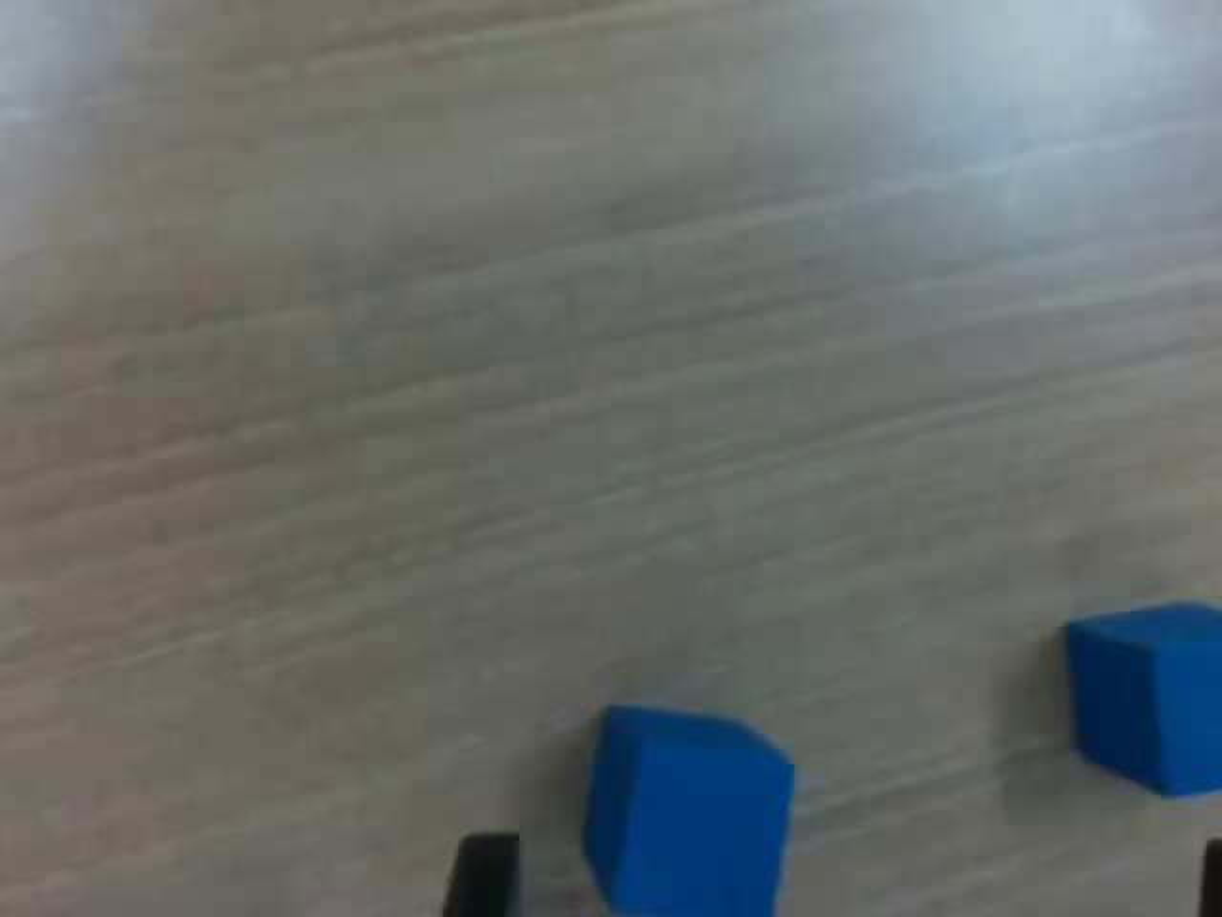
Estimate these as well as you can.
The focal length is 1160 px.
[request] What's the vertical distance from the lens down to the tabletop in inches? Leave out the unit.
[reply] 7.6
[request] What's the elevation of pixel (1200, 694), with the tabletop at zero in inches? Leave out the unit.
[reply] 1.0
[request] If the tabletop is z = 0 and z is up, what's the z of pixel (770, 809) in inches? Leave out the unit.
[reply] 1.1
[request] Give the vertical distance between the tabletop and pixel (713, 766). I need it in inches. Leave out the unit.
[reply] 1.0
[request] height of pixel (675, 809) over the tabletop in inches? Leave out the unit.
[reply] 1.0
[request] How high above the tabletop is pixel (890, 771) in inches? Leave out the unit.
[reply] 0.0
